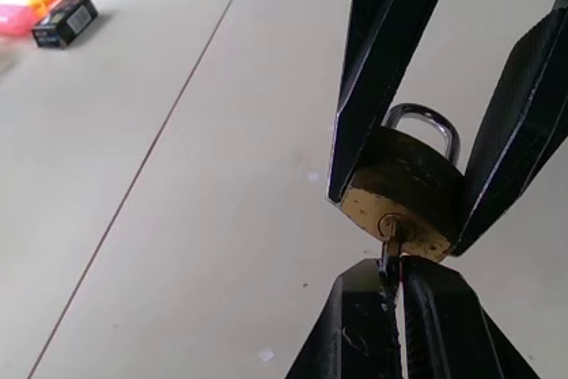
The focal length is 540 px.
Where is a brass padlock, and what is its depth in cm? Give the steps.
Pixel: (402, 193)
Edge pixels: (362, 155), (459, 199)
Size in the image = √((459 − 362)² + (199 − 155)²) = 107 px
Real size ≈ 2.0 cm
Distance = focal length × real size / size in the image = 540 × 2.0 / 107 = 10.1 cm
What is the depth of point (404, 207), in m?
0.099
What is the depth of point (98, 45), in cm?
37.2
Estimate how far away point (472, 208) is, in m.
0.098
